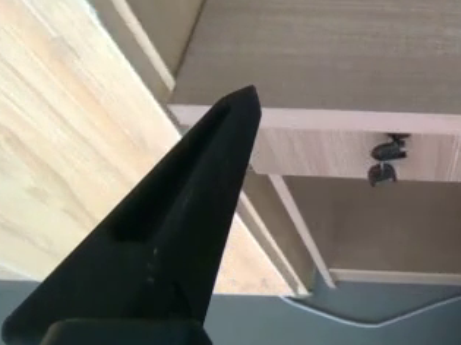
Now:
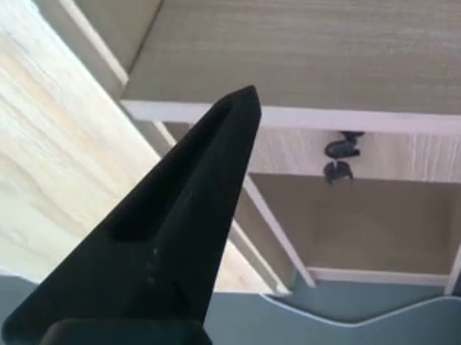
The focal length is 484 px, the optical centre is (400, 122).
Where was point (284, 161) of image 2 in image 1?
[324, 163]
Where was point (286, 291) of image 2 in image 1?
[306, 293]
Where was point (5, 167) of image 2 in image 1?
[40, 172]
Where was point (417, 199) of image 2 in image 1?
[437, 199]
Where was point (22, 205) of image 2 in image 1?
[52, 210]
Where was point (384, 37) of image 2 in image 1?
[428, 38]
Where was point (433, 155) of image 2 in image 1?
out of view
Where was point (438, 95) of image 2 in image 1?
out of view
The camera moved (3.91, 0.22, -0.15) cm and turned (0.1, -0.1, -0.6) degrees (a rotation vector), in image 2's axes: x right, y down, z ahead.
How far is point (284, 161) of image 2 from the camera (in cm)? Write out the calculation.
Same point in image 1: (324, 163)
Lens distortion: small
With the camera's turn undone = (324, 163) rotated by (-0.1, 0.1, 0.6) degrees = (324, 163)
Parallax in x = 324 - 284 = 40 px
Pixels from centre = 324 - 400 = -76 px
Depth = (focal length · move right - pixels from centre · move ahead) / parallax = (484 · 3.91 - (-76) · (-0.15)) / 40 = (1892.44 - 11.4) / 40 = 1881.04 / 40 = 47.0 cm
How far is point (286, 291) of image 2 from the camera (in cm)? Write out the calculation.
Same point in image 1: (306, 293)
Lens distortion: small
With the camera's turn undone = (306, 293) rotated by (-0.1, 0.1, 0.6) degrees = (305, 293)
Parallax in x = 305 - 286 = 19 px
Pixels from centre = 305 - 400 = -95 px
Depth = (focal length · move right - pixels from centre · move ahead) / parallax = (484 · 3.91 - (-95) · (-0.15)) / 19 = (1892.44 - 14.25) / 19 = 1878.19 / 19 = 98.9 cm
